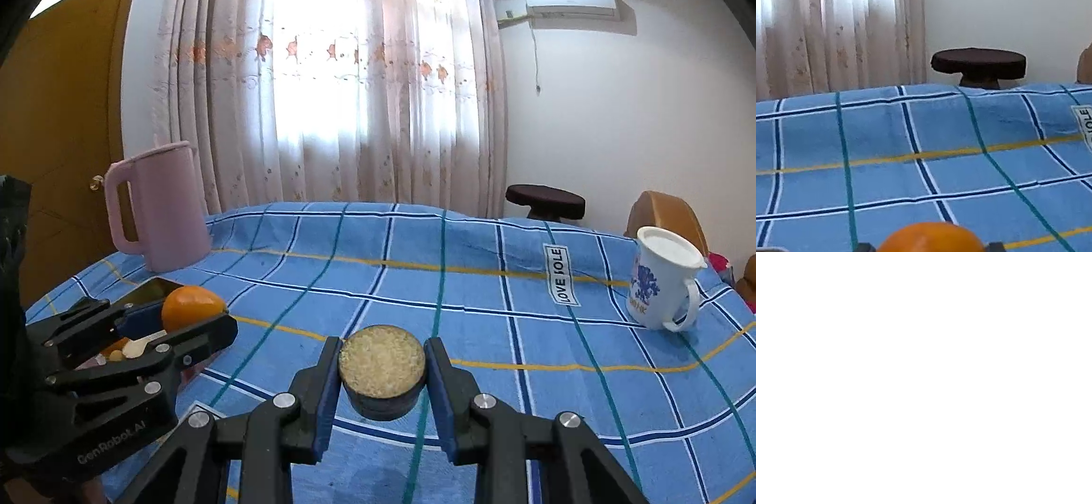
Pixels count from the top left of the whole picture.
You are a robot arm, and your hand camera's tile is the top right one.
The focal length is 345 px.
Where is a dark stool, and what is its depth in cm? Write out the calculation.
Position in the image: (978, 65)
Edge pixels: (930, 65), (1026, 70)
Size in pixels = √((1026 − 930)² + (70 − 65)²) = 96 px
True size ≈ 59.1 cm
Distance from the camera = focal length × true size / size in pixels = 345 × 59.1 / 96 = 212.4 cm
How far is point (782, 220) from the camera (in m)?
0.28
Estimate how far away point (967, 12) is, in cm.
234.2
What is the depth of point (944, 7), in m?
2.37
